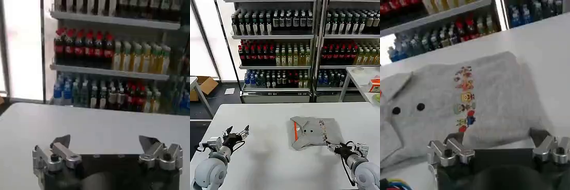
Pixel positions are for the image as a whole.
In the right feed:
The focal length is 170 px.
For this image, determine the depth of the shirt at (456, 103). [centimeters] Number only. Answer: 29.4
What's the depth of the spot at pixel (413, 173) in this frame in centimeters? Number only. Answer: 23.7
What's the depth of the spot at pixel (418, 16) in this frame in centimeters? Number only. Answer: 120.4
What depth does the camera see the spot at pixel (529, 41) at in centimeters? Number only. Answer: 39.8
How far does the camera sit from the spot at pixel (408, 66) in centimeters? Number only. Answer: 50.2
